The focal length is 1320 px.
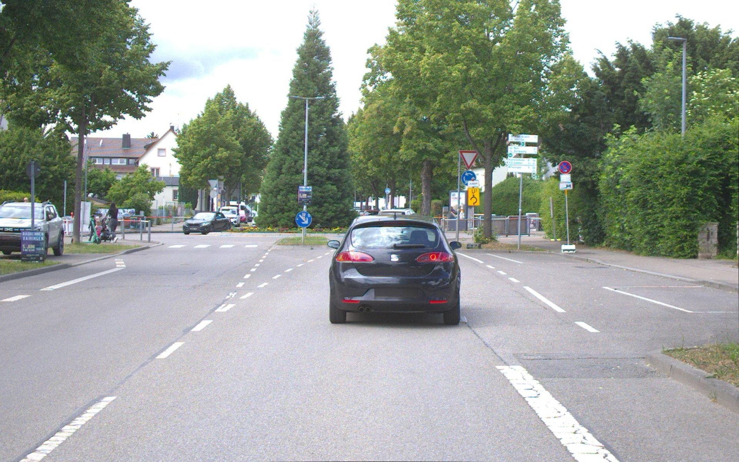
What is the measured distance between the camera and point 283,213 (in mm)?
71954

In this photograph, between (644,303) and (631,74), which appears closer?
(644,303)

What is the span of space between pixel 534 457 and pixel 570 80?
3836 cm

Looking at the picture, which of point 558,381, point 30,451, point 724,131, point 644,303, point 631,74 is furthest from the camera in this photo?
point 631,74

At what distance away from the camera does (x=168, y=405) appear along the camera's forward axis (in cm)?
1029

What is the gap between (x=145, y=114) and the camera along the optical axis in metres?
46.9

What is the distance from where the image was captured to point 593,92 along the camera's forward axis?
4605 centimetres

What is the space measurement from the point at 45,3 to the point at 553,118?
2165cm

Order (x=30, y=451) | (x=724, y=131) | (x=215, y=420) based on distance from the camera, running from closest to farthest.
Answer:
1. (x=30, y=451)
2. (x=215, y=420)
3. (x=724, y=131)

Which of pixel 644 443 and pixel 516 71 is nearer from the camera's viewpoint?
pixel 644 443

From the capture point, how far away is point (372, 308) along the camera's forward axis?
54.1 feet

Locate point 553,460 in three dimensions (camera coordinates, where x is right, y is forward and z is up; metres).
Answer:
(1.16, 8.20, -1.45)

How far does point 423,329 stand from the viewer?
16962 millimetres

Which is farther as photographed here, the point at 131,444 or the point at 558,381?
the point at 558,381

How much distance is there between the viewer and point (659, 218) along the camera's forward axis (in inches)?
1493

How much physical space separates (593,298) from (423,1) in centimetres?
2805

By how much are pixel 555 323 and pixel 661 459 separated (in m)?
9.76

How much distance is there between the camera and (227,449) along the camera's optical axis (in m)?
8.44

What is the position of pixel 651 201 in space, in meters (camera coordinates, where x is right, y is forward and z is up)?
(8.25, 38.31, 0.71)

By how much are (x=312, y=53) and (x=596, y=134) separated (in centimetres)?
3022

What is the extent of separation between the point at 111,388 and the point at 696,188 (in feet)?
88.0

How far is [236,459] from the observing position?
26.4 feet

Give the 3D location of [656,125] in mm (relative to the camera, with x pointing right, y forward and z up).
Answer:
(10226, 46548, 3533)
